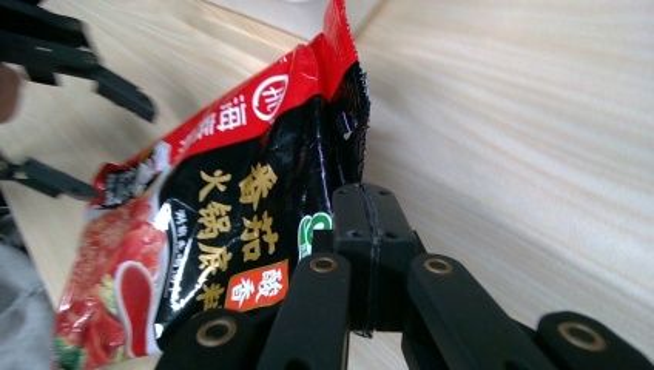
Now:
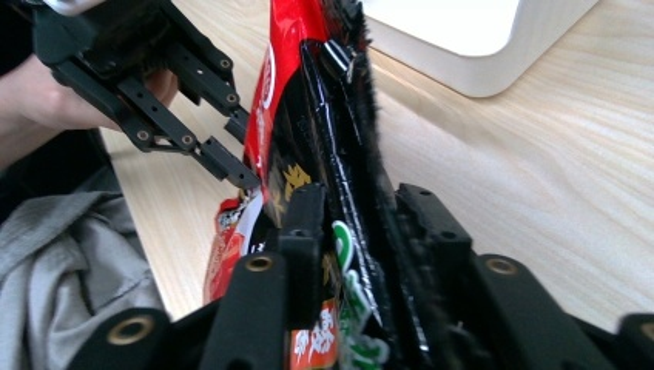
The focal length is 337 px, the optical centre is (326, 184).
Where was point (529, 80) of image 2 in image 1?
[377, 22]
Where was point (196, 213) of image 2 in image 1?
[82, 207]
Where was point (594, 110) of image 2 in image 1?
[430, 40]
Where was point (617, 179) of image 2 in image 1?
[448, 99]
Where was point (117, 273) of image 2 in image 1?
[13, 286]
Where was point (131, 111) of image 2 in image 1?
moved
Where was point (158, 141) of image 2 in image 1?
moved
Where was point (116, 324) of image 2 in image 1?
on the gripper
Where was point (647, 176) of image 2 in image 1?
[471, 92]
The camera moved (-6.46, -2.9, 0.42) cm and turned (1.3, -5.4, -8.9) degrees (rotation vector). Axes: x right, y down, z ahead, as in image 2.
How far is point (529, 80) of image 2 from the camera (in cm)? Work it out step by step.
In image 1: (377, 22)
Lens distortion: small
With the camera's turn undone = (377, 22) rotated by (-1.3, 5.4, 8.9) degrees = (434, 40)
Shift in x = 434 - 529 = -95 px
Pixels from centre = 434 - 326 = 108 px
Depth = (focal length * move right - pixels from centre * move ahead) / shift = (337 * (-6.46) - 108 * 0.42) / (-95) = (-2177.02 - 45.36) / (-95) = -2222.38 / (-95) = 23.4 cm
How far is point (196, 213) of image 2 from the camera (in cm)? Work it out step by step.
In image 1: (82, 207)
Lens distortion: small
With the camera's turn undone = (82, 207) rotated by (-1.3, 5.4, 8.9) degrees = (126, 180)
Shift in x = 126 - 196 = -70 px
Pixels from centre = 126 - 326 = -200 px
Depth = (focal length * move right - pixels from centre * move ahead) / shift = (337 * (-6.46) - (-200) * 0.42) / (-70) = (-2177.02 - (-84)) / (-70) = -2093.02 / (-70) = 29.9 cm
